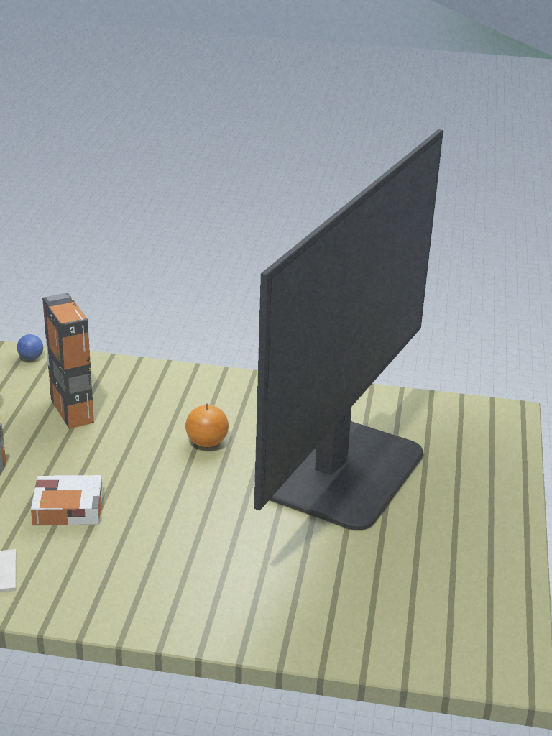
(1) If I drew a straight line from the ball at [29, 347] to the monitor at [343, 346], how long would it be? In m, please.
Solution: 0.59
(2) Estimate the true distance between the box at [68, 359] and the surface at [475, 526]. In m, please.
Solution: 0.61
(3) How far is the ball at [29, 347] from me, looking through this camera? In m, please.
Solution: 1.83
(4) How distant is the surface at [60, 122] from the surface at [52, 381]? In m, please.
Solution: 3.28
